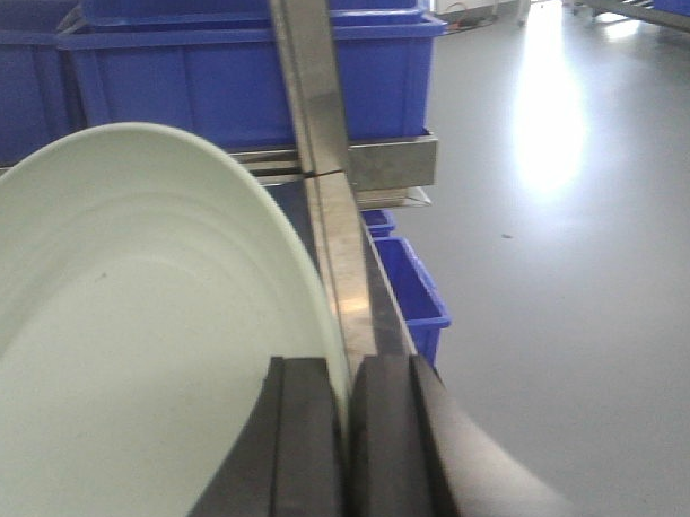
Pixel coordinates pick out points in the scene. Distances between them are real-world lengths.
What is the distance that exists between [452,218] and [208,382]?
200.0cm

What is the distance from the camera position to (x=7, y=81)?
74.3 centimetres

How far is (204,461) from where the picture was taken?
162mm

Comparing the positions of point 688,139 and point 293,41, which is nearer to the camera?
point 293,41

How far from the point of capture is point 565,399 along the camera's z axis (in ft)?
4.306

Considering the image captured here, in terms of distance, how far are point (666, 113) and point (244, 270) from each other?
3.044 meters

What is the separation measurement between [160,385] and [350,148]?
2.039ft

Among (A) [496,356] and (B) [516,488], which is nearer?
(B) [516,488]

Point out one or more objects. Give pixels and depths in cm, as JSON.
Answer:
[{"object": "green plate", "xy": [123, 362], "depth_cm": 19.3}, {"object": "upright post", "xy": [326, 159], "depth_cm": 71.7}]

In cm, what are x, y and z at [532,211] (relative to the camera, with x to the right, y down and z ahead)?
(68.8, -17.3, 206.6)

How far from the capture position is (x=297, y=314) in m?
0.140

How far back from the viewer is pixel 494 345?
1.500m

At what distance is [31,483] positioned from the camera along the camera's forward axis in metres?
0.186

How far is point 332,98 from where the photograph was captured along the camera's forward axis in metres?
0.680

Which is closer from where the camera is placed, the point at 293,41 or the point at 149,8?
the point at 293,41

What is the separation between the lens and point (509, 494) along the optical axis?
0.072 m

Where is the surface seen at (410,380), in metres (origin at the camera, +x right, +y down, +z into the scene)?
(0.012, 0.023, 0.106)

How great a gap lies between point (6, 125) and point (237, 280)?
2.491 feet
